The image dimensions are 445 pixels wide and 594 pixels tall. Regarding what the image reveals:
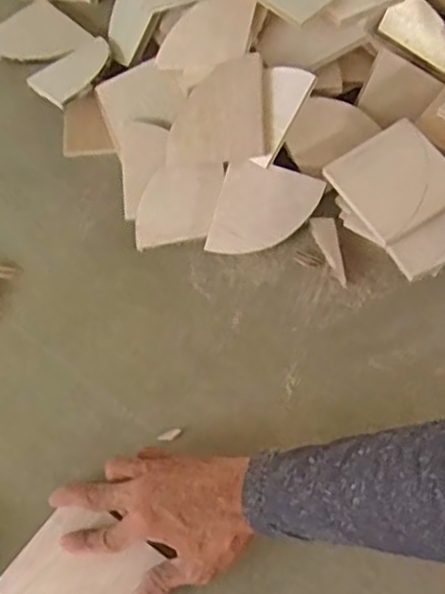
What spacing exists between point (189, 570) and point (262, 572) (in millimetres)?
72

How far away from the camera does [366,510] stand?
422 mm

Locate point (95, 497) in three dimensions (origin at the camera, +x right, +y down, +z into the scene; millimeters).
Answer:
(-98, 157, 538)

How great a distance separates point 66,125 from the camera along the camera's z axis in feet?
2.407

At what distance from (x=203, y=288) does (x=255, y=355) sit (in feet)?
0.278

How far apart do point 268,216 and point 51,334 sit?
0.764 ft

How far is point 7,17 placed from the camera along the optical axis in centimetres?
83.2

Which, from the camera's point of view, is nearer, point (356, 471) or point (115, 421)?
point (356, 471)

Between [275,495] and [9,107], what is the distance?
0.528 metres

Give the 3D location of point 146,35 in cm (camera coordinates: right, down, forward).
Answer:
(-8.1, -28.4, 75.5)

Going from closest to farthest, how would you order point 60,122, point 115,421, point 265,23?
point 115,421 → point 265,23 → point 60,122

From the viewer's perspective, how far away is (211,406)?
1.981 feet

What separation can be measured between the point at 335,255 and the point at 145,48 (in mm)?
320

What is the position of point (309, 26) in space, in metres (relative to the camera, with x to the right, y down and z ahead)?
(0.086, -0.264, 0.666)

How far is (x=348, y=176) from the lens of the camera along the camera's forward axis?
0.630 metres

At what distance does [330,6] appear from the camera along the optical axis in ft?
2.202

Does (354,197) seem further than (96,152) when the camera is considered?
No

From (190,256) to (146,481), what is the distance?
23.5 cm

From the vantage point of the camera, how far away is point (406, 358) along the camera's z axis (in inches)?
24.15

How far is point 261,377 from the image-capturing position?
0.614 meters

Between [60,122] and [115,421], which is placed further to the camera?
[60,122]

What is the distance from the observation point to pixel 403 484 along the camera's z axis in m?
0.403

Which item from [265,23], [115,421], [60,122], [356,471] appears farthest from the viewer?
[60,122]
